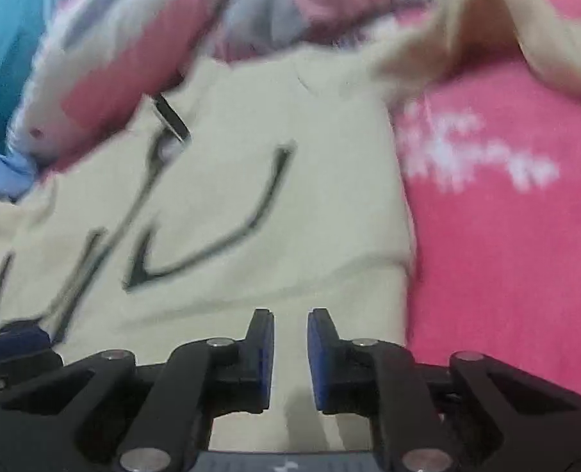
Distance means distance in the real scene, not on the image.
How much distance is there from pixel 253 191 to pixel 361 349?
23.3 cm

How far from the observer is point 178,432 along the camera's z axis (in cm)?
6.4

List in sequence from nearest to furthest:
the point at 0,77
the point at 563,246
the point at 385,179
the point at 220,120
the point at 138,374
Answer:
the point at 138,374 → the point at 563,246 → the point at 385,179 → the point at 220,120 → the point at 0,77

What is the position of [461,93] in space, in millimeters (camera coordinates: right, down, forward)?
(129, -106, 334)

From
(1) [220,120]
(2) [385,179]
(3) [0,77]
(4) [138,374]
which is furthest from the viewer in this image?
(3) [0,77]

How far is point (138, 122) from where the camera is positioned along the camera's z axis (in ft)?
1.948

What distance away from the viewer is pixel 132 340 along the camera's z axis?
24.4 cm

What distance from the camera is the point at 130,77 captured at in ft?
2.040

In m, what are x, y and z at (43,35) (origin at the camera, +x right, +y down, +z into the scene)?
(-0.464, -0.372, 0.757)

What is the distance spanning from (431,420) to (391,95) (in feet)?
1.059

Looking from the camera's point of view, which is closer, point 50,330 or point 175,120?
point 50,330

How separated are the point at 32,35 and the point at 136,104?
31.6 cm

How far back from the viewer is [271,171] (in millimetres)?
325

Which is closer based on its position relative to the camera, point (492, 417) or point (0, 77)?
point (492, 417)

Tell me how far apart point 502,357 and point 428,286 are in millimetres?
52

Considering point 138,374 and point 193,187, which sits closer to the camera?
point 138,374

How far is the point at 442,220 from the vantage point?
0.227 m

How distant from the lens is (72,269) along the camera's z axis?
374 mm

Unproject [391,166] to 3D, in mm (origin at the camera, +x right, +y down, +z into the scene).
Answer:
(55, -38, 257)

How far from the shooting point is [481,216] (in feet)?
0.714

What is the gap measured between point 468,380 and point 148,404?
0.178 feet

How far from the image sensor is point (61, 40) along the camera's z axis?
0.562 metres

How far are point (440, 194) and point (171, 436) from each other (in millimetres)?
213
